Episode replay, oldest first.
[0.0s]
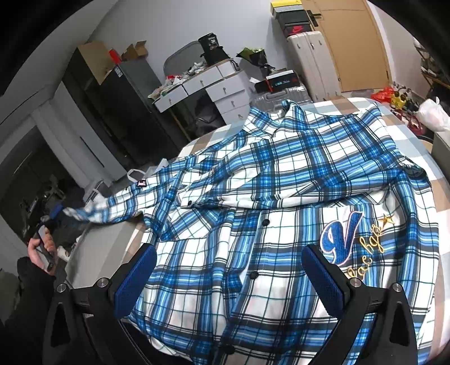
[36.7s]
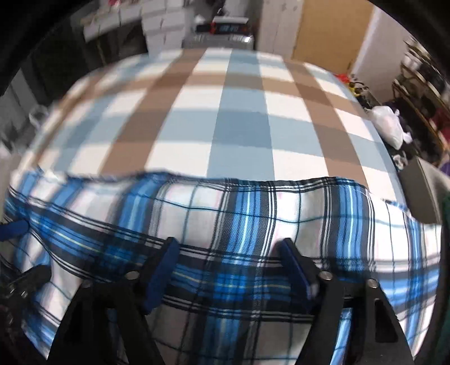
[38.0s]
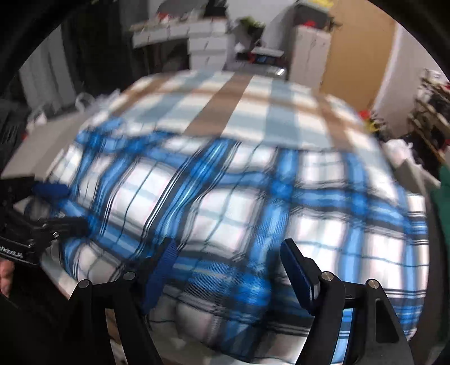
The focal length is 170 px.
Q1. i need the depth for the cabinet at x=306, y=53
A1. Approximately 0.855 m.

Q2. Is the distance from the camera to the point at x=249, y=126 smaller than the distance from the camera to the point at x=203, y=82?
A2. Yes.

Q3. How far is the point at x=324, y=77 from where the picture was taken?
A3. 1.305 m, roughly.

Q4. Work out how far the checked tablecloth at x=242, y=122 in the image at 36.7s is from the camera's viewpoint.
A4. That's 0.174 m.

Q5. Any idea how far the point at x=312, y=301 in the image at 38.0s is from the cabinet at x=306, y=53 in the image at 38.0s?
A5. It's about 1.424 m.

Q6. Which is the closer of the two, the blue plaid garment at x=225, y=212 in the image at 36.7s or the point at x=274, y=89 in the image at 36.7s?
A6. That would be the blue plaid garment at x=225, y=212 in the image at 36.7s.

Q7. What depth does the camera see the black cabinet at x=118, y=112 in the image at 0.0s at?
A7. Roughly 1.589 m.

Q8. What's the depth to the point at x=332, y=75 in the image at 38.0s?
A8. It's 1.254 m away.

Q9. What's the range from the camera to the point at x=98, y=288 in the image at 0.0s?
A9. That's 0.054 m.

